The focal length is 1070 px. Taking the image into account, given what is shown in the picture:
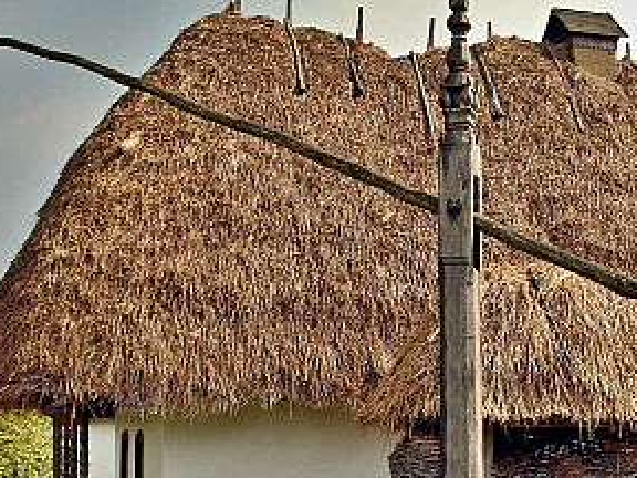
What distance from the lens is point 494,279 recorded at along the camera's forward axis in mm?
10522

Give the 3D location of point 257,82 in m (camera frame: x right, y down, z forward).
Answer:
(-0.92, -2.37, 16.47)

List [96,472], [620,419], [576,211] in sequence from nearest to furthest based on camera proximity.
1. [620,419]
2. [576,211]
3. [96,472]

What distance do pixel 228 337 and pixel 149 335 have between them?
38.0 inches

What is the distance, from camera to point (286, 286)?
13723 mm

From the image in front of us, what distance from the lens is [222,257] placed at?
1387 cm

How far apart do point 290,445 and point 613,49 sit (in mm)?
10700

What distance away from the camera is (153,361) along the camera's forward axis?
41.4 ft

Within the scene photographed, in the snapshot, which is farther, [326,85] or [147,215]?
[326,85]

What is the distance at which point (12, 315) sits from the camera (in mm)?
13796

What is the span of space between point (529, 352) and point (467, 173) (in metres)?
3.10

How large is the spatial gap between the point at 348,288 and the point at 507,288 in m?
3.89

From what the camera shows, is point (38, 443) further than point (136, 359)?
Yes

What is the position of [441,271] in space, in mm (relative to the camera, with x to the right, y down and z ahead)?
(836, 219, 7246)

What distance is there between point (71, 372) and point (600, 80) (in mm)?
11074

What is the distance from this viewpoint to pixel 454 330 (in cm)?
713

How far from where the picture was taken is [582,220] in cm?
1587

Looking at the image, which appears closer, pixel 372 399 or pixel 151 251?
pixel 372 399

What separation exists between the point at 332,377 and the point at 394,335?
3.65 ft

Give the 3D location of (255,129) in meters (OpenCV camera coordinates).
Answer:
(-0.41, -0.71, 7.03)

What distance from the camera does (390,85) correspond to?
1720 centimetres

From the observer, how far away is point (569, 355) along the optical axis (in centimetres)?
974

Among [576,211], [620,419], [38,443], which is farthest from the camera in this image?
[38,443]
